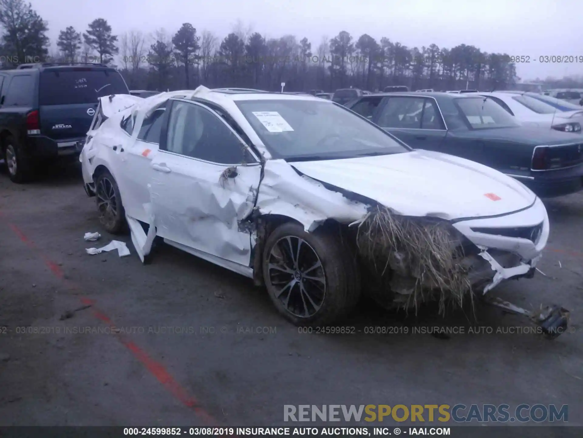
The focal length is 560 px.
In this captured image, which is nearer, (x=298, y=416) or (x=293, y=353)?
(x=298, y=416)

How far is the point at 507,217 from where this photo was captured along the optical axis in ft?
12.2

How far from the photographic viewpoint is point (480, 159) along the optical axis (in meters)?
7.00

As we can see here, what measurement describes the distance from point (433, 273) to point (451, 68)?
66.2 feet

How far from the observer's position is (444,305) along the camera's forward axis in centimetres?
376

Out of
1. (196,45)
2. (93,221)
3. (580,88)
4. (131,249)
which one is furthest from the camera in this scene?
(580,88)

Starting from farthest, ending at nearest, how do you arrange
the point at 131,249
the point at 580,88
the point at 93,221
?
the point at 580,88 > the point at 93,221 > the point at 131,249

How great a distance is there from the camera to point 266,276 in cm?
423

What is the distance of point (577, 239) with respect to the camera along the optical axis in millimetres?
6430

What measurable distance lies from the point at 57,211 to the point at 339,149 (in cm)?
497

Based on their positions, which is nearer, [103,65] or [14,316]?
[14,316]

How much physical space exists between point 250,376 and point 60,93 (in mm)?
7761

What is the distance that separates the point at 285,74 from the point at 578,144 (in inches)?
519

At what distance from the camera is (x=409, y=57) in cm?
2509

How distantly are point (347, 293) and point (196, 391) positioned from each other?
117cm

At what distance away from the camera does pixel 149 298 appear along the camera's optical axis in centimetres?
471

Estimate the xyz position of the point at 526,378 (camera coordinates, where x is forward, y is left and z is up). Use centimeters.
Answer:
(343, -144, -98)

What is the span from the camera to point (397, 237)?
3.46 meters

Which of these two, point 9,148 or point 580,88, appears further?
point 580,88

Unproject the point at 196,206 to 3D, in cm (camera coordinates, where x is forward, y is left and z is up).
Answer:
(466, 79, 10)

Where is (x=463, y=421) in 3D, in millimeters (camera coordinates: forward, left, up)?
(3070, -945, -1110)

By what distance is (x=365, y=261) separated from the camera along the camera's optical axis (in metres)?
3.77

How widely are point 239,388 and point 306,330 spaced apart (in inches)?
32.9
